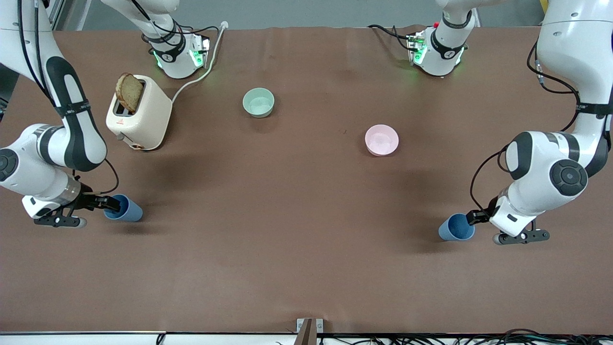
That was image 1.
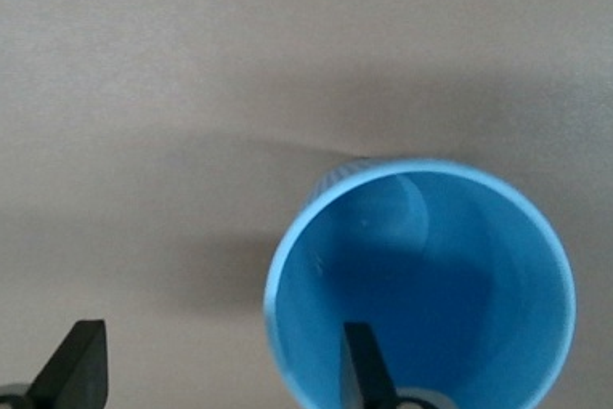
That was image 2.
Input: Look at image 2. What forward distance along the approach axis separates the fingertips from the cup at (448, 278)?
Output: approximately 7.6 cm
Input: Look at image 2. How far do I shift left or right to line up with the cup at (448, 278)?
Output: right: 8.3 cm
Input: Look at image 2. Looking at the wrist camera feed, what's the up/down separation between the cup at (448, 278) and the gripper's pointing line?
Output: up: 0.2 cm
